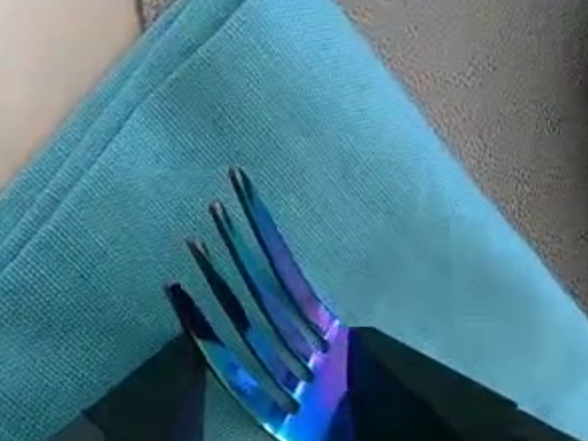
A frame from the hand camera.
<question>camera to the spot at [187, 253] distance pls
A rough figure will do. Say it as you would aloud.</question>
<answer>four inches</answer>
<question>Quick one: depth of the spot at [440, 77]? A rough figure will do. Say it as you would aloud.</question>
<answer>six inches</answer>
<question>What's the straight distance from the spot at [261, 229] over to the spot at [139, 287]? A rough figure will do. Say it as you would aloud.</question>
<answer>one inch</answer>
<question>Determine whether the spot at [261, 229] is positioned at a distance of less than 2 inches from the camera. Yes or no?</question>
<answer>no</answer>
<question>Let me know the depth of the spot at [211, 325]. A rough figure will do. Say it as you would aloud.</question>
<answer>four inches</answer>
